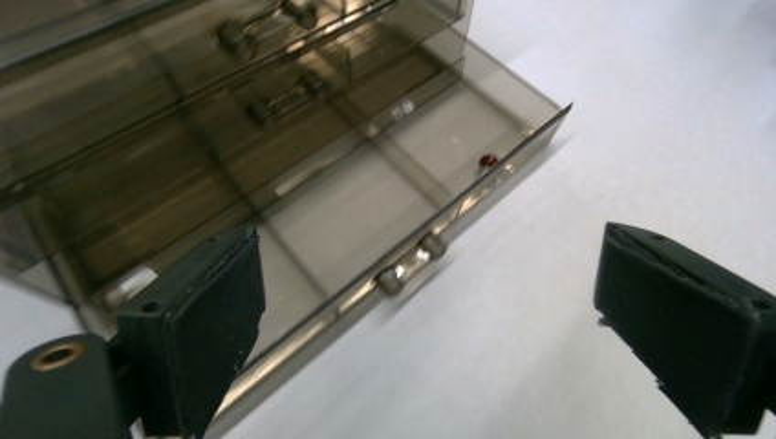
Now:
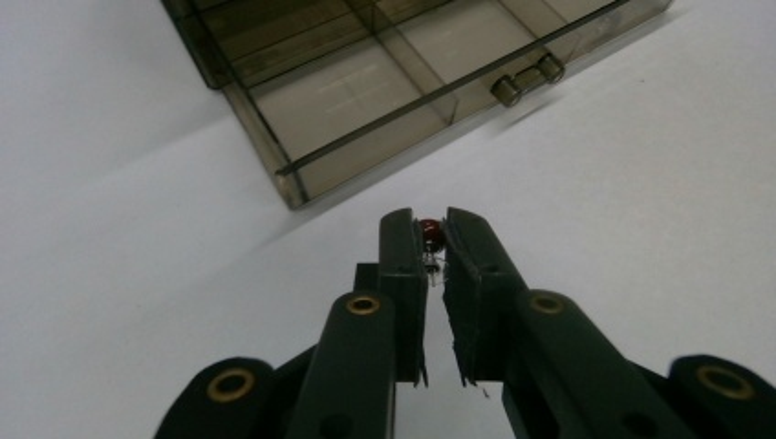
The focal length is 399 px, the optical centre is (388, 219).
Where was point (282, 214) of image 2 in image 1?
out of view
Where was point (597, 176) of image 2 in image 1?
[493, 354]
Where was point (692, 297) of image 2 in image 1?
out of view
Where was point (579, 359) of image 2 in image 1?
on the gripper
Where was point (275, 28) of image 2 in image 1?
[149, 220]
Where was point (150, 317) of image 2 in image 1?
out of view
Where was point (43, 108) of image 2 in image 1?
out of view
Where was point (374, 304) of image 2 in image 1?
on the gripper
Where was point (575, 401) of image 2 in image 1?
on the gripper
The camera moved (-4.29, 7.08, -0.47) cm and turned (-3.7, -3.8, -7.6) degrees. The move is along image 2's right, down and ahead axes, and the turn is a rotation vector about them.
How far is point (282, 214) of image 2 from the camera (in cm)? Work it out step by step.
In image 1: out of view, so can't triangulate
Estimated depth ≈ 16.1 cm
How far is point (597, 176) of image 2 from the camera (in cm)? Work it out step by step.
In image 1: (493, 354)
Lens distortion: small
With the camera's turn undone = (493, 354) rotated by (3.7, 3.8, 7.6) degrees = (502, 342)
Shift in y = 342 - 176 = 166 px
Pixels from centre = 342 - 219 = 123 px
Depth = (focal length × move down - pixels from centre × move ahead) / shift = (399 × 7.08 - 123 × (-0.47)) / 166 = (2824.92 - (-57.81)) / 166 = 2882.73 / 166 = 17.4 cm
